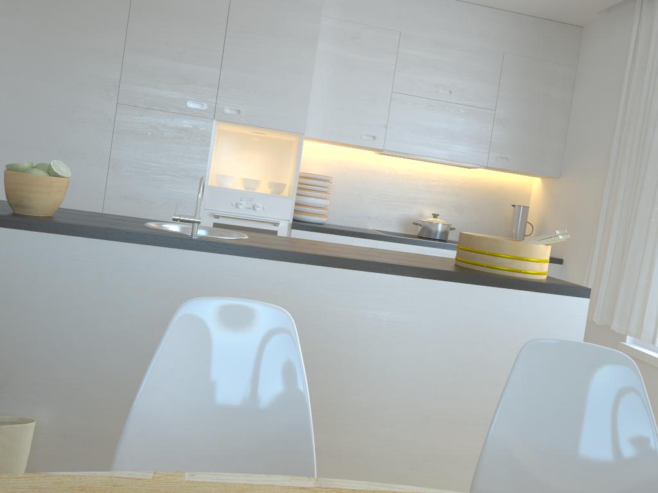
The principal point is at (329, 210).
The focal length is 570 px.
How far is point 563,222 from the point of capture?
4207mm

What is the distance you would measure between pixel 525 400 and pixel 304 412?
0.52 meters

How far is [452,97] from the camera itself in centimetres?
415

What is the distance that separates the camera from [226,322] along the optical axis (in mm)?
1268

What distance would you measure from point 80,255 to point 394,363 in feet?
3.77

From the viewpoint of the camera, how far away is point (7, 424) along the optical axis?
1.83 meters

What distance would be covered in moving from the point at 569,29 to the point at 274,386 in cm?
400

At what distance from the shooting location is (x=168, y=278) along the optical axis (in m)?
1.92

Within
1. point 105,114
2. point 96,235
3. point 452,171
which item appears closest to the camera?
point 96,235

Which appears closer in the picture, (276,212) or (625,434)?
(625,434)

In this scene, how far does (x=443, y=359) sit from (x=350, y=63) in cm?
250

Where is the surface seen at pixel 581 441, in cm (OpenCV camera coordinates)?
(58, 53, 130)

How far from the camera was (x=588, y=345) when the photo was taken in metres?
1.34

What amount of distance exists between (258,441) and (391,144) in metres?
3.08

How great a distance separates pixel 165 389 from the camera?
1.20 metres

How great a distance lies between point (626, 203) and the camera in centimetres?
346

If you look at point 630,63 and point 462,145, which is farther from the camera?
point 462,145

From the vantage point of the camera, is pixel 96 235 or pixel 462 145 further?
pixel 462 145

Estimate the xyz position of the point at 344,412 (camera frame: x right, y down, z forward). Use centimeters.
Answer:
(6, 73, 205)

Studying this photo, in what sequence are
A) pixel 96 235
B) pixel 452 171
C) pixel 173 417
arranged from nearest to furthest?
pixel 173 417, pixel 96 235, pixel 452 171

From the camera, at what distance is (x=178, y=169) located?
365 centimetres

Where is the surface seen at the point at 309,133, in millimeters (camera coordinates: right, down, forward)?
(-137, -543, 3984)

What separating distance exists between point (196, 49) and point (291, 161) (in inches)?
41.5
